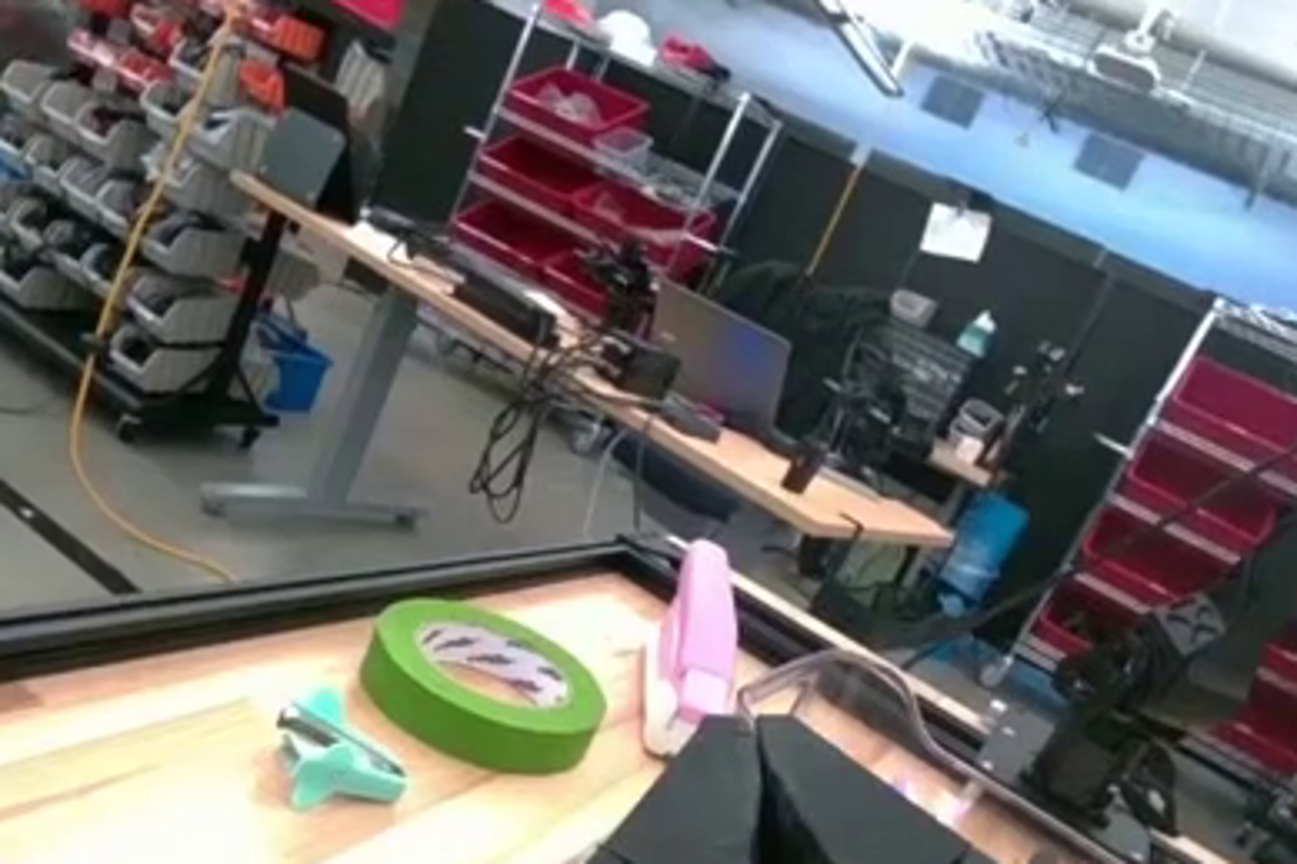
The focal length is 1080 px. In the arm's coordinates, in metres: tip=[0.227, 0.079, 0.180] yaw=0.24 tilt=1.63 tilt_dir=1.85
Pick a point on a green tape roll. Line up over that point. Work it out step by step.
Green tape roll: pixel (515, 738)
Where the gripper would land: below the image
Gap right in the image ≈ -0.005 m
Gap up in the image ≈ 0.353 m
Image right, in the arm's axes = (cos(yaw), sin(yaw)) = (cos(0.24), sin(0.24)) = (0.971, 0.238)
Image up, in the arm's axes = (-sin(yaw), cos(yaw)) = (-0.238, 0.971)
Move = gap right × image right + gap up × image up = -0.005 × (0.971, 0.238) + 0.353 × (-0.238, 0.971) = (-0.089, 0.342) m
Goal = tip + move = (0.227, 0.079) + (-0.089, 0.342) = (0.138, 0.421) m
Distance to move = √((-0.089)² + 0.342²) = 0.353 m
Lined up already (within 0.02 m)? 0.353 ≥ 0.02, so no
